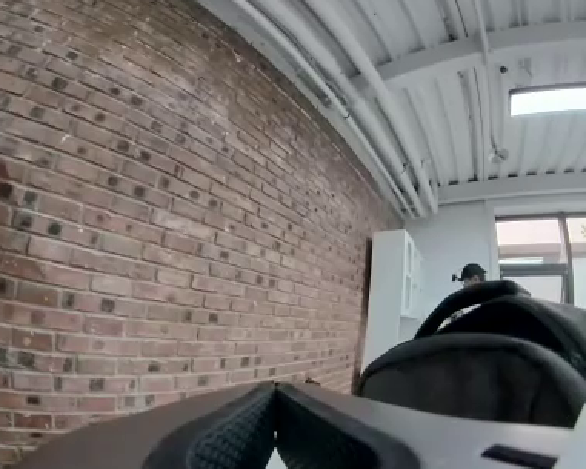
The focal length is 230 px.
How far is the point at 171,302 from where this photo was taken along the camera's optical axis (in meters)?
0.664

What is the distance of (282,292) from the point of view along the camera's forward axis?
1075 mm

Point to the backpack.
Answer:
(503, 371)

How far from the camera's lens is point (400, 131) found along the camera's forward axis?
1.593m

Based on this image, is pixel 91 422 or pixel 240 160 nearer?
pixel 91 422

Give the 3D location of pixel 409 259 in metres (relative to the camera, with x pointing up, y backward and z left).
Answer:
(-0.185, -1.842, -0.972)

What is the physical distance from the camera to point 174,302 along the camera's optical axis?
67.1 cm

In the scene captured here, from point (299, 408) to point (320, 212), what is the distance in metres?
1.359

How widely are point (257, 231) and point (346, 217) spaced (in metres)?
0.878

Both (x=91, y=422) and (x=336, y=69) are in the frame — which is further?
(x=336, y=69)

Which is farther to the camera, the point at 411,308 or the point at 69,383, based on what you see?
the point at 411,308

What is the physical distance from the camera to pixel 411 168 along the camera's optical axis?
214.3 centimetres

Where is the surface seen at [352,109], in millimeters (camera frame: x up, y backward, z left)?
(861, -1532, -417)

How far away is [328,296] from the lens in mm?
1395

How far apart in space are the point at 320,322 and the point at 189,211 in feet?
3.159

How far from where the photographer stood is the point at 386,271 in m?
1.734

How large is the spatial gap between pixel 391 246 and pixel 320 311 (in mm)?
848

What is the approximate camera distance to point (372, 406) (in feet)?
0.235
